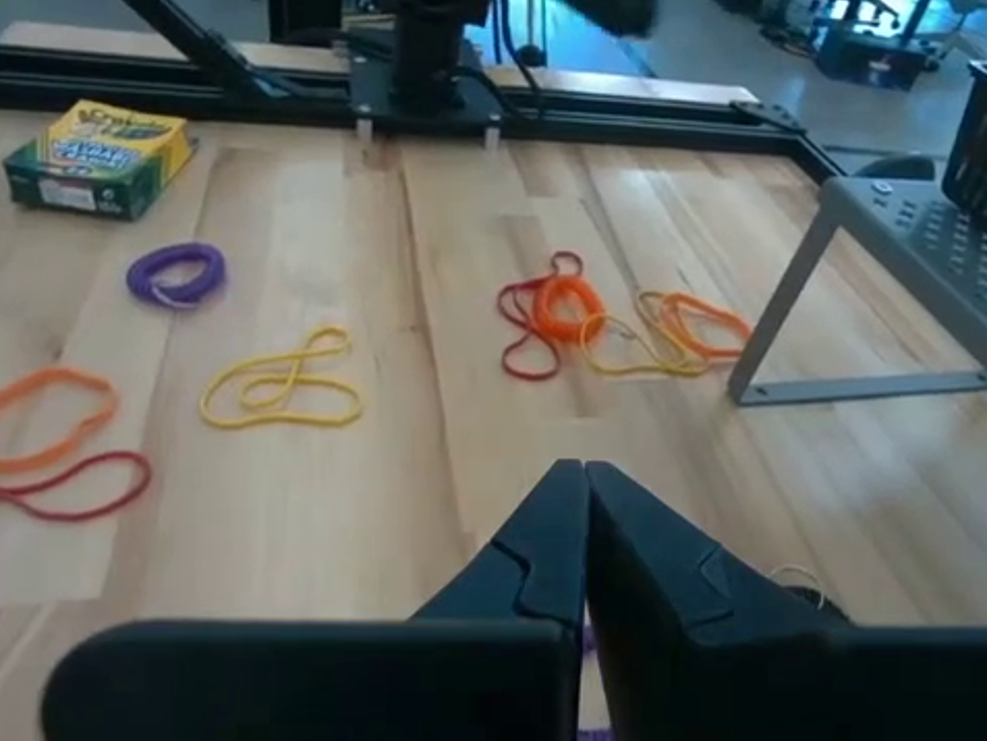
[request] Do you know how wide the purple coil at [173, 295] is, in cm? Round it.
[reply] 5 cm
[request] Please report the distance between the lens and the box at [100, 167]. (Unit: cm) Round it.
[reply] 41 cm
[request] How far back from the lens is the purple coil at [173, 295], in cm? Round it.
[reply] 37 cm
